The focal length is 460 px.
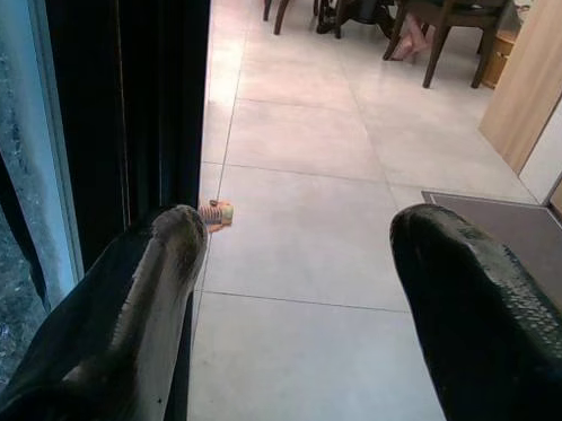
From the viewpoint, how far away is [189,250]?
93mm

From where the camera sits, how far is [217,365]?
3.257 ft

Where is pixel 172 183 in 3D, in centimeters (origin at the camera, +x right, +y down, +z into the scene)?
(-6.9, -1.7, 28.4)

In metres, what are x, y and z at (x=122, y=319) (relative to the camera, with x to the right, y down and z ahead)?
(-0.021, 0.015, 0.061)

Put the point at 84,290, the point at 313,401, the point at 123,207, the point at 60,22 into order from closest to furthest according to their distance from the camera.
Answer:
the point at 84,290, the point at 60,22, the point at 123,207, the point at 313,401

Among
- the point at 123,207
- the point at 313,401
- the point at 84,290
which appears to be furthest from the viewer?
the point at 313,401

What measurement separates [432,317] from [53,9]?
0.179 m

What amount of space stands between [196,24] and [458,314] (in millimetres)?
205

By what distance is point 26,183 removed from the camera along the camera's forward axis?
0.237m

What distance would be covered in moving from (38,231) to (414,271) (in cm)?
23.4

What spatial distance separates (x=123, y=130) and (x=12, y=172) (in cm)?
6.5

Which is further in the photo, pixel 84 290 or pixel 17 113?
pixel 17 113

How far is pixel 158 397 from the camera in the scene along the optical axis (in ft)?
0.232

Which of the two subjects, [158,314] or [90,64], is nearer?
[158,314]

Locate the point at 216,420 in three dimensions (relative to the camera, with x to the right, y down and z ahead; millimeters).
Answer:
(-127, 408, 903)

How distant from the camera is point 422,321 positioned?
9.2cm

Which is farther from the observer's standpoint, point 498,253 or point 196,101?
point 196,101

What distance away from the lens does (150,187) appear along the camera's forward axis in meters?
0.265

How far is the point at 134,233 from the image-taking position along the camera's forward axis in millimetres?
80

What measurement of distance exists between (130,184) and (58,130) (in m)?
0.048

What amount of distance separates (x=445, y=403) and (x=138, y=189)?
0.209 metres

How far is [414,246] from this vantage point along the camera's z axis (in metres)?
0.095

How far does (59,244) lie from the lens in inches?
10.39
